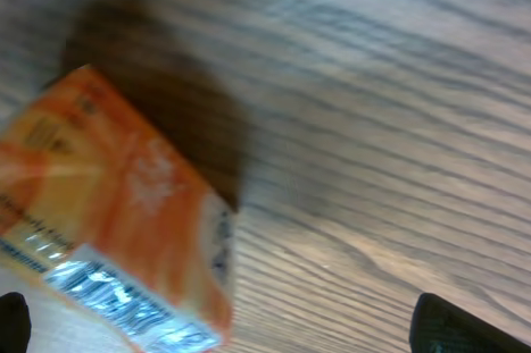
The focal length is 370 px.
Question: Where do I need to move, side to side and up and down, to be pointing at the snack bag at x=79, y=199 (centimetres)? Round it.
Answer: Left: 3 centimetres; up: 3 centimetres.

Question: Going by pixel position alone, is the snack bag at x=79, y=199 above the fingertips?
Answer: Yes.

